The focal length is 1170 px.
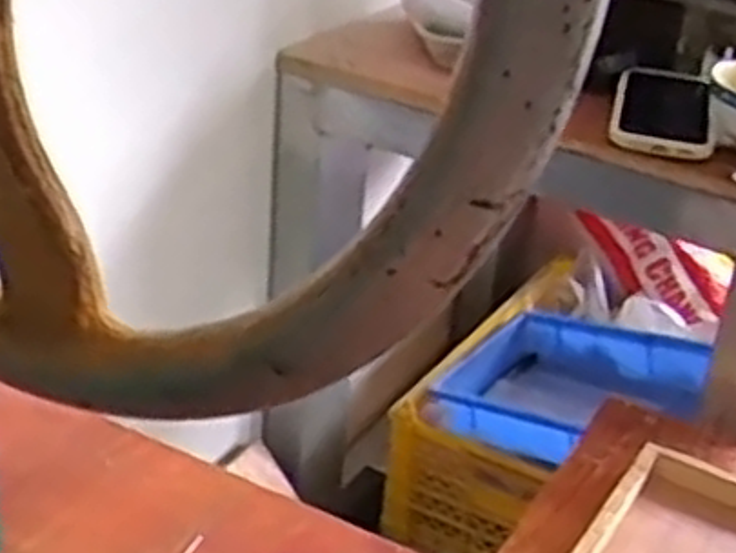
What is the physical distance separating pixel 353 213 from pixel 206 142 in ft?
0.583

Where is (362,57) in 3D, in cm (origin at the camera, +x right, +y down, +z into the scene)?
(-0.5, -21.0, 112.4)

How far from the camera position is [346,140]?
111.9 cm

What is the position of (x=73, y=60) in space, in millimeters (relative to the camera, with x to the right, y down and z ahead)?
(-277, -203, 1117)

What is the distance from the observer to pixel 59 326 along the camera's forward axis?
0.399 meters

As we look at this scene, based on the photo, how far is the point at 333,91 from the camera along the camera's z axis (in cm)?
107.6

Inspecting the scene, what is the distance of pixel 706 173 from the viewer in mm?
910

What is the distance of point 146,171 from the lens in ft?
3.913

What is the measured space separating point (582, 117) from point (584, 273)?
0.614 m

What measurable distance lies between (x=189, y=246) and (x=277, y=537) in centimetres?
73.9

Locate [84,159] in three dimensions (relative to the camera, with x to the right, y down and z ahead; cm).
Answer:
(-28.4, -11.8, 118.7)

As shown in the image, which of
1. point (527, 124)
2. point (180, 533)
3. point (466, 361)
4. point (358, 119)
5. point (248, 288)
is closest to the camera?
point (527, 124)

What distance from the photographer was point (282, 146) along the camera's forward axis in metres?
1.150

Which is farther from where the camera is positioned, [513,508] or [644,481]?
[513,508]

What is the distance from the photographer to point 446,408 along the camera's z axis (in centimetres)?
130.1

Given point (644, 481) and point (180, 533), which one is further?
point (644, 481)

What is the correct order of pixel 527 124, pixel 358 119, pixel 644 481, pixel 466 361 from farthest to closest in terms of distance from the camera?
1. pixel 466 361
2. pixel 358 119
3. pixel 644 481
4. pixel 527 124

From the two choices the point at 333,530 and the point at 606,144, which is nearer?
the point at 333,530

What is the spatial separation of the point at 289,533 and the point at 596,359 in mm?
966

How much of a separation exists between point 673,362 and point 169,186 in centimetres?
62.4

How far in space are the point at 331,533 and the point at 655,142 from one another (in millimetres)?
508

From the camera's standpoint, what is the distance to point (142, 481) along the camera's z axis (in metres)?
0.560

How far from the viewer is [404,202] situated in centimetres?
30.1
